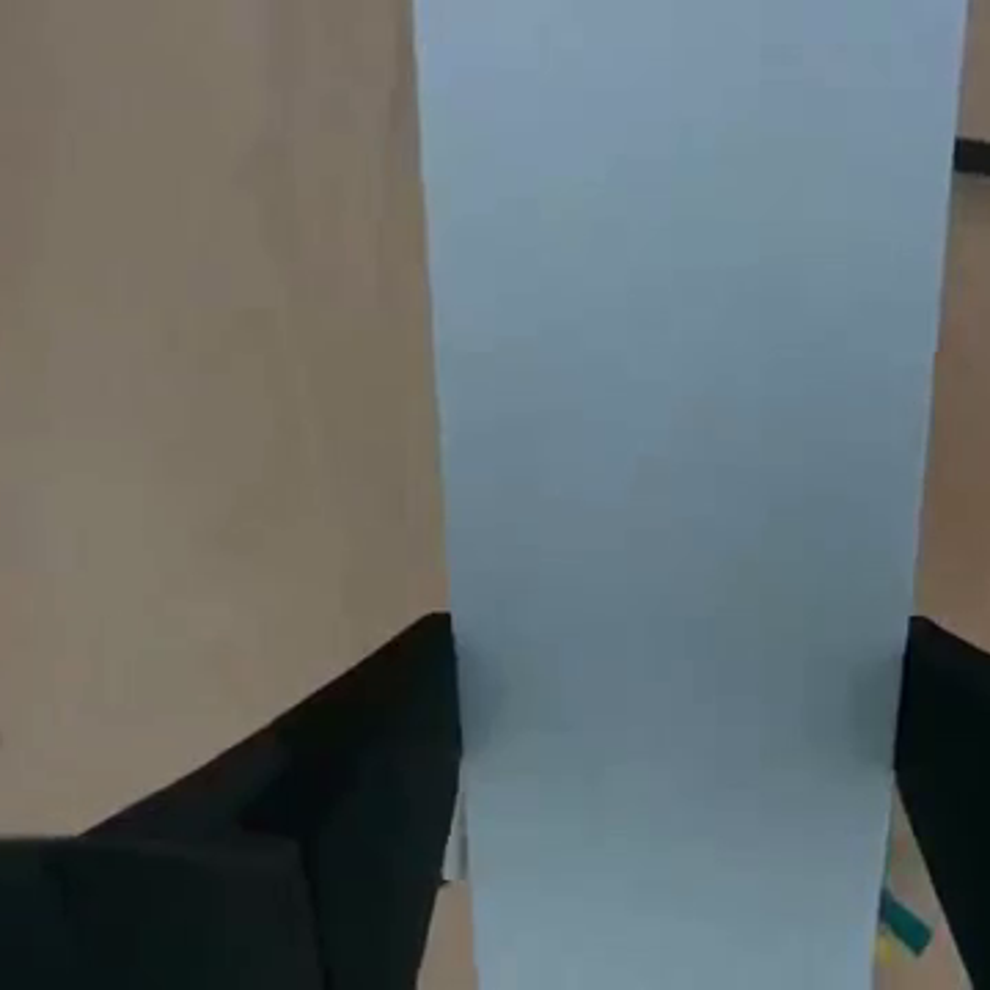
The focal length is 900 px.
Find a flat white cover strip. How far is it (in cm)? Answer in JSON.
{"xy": [683, 358], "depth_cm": 9.8}
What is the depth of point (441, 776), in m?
0.090
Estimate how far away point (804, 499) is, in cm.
9.9
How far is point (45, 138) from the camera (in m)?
0.175
